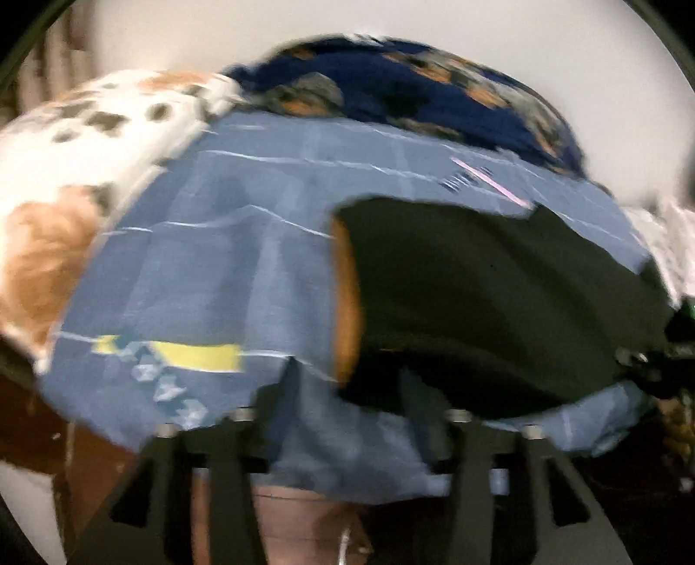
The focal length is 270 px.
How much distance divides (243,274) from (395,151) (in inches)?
10.93

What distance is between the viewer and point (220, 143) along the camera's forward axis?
0.993 feet

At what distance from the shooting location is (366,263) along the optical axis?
0.562 feet

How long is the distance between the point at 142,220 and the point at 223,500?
0.281m

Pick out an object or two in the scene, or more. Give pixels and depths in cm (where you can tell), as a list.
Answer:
- orange lining strip (348,304): 16.1 cm
- blue checked bedsheet (209,278): 18.3 cm
- dark blue dog-print blanket (435,96): 34.0 cm
- black pants (500,304): 15.9 cm
- white floral pillow (78,174)

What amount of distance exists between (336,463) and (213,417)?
3.01 inches

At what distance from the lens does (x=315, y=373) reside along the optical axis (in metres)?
0.151

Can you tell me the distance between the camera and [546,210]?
27.3cm

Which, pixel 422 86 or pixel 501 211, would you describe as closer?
pixel 501 211

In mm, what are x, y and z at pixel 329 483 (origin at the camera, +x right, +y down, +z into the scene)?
(-10, 104, 120)

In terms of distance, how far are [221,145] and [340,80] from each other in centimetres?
22.0

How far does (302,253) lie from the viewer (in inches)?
8.05

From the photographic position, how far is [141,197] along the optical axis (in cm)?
23.2

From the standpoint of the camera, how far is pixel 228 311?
0.169 m

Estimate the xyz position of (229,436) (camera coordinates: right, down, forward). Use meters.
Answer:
(-0.036, 0.042, 0.066)

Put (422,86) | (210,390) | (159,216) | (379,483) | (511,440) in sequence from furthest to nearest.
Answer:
(422,86)
(159,216)
(210,390)
(379,483)
(511,440)

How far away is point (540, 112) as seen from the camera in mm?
346

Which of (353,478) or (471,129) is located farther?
(471,129)
